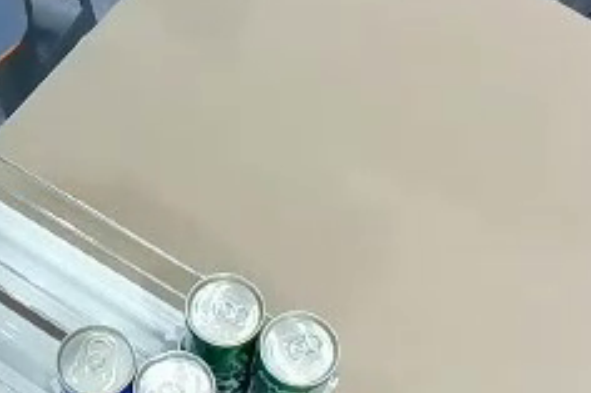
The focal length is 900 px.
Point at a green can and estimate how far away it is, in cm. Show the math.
Location: (296, 354)
Opposite edges: (254, 370), (328, 382)
Size in the image = sqrt((328 - 254)^2 + (382 - 370)^2) = 75 px
Real size ≈ 4.8 cm
Distance = focal length * real size / size in the image = 900 * 4.8 / 75 = 57.6 cm
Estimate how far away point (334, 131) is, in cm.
81.6
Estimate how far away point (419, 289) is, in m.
0.748
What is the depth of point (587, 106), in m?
0.843
